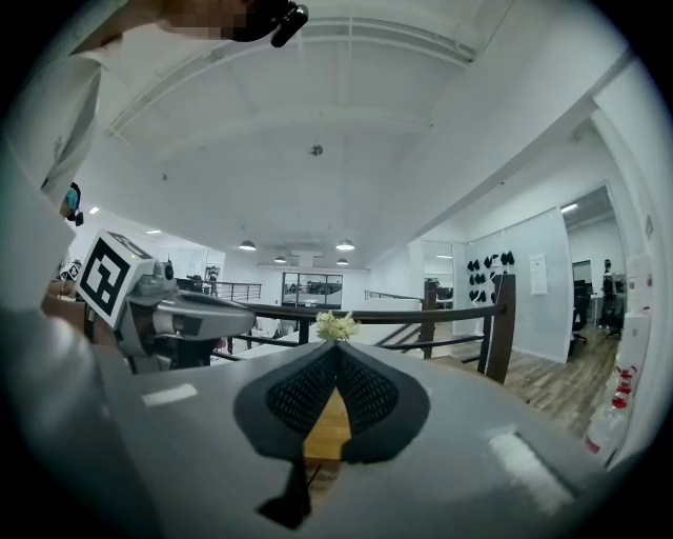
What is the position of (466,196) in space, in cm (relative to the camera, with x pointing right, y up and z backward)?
(139.0, 74.7, -135.7)

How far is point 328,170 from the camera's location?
115.81 inches

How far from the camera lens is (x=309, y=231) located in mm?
5310

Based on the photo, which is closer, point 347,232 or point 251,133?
point 251,133

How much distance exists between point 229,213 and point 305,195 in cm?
241.9

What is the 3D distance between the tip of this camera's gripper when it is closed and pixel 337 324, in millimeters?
559

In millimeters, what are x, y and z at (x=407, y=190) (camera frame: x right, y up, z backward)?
(1376, 1485, -2805)

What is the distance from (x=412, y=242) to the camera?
137.40 inches

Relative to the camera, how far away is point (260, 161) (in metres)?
2.595

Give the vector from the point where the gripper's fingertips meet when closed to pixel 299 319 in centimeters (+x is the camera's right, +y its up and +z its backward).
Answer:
(-22.3, -27.2, -81.2)

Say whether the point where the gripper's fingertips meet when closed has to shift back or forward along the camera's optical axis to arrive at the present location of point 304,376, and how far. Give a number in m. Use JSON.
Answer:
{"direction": "back", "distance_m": 0.039}

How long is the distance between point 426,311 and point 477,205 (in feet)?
12.051

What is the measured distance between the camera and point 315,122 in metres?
1.937

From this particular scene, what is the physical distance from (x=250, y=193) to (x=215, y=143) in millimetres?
1450

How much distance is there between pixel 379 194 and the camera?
3612 mm

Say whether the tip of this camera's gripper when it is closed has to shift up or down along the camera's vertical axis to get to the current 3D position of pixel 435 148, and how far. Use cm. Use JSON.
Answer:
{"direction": "up", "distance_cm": 170.8}

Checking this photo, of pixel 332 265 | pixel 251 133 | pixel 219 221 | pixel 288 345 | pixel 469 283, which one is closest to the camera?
pixel 288 345

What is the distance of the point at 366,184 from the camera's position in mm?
3340

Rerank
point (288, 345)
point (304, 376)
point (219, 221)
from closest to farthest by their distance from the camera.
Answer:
1. point (304, 376)
2. point (288, 345)
3. point (219, 221)

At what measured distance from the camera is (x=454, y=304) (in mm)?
3335

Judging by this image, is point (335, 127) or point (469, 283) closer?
point (335, 127)

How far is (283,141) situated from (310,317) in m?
2.878

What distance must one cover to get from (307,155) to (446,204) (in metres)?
2.458

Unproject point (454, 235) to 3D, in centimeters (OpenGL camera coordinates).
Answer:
(299.9, 77.7, -349.1)

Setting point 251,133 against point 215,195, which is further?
point 215,195

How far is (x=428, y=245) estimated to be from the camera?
12.082 feet

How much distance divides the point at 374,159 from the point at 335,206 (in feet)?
5.450
